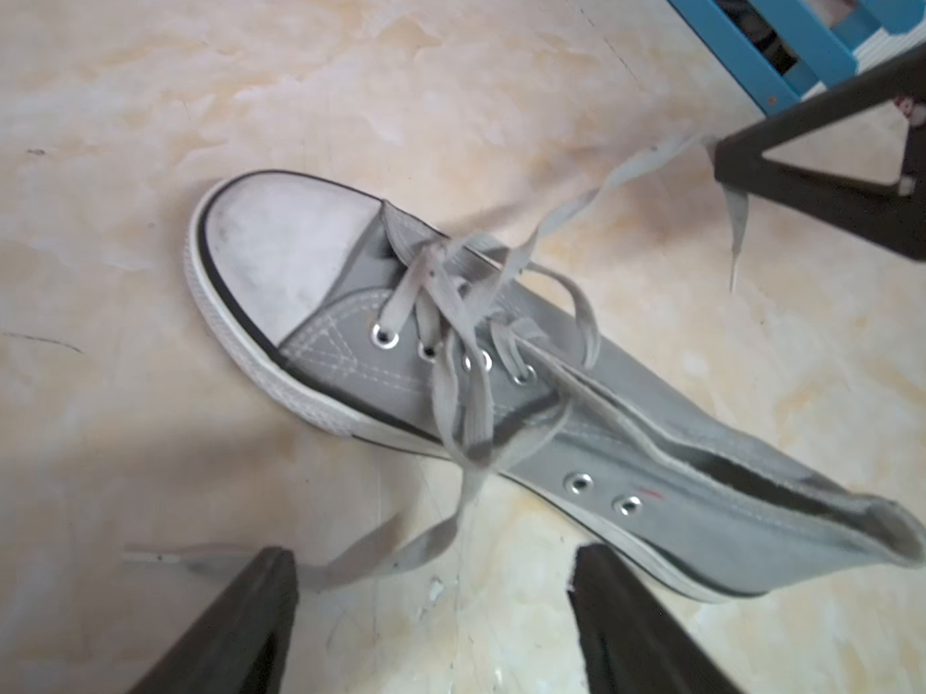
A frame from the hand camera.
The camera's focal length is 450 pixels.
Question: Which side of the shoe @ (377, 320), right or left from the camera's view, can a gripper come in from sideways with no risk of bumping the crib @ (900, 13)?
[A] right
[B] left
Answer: [B]

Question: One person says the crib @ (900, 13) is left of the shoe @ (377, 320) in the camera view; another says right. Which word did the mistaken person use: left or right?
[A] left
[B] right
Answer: [A]

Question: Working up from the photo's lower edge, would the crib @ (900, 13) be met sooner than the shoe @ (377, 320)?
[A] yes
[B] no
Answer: [B]

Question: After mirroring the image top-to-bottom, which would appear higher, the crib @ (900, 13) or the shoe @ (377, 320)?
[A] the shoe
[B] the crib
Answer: [A]

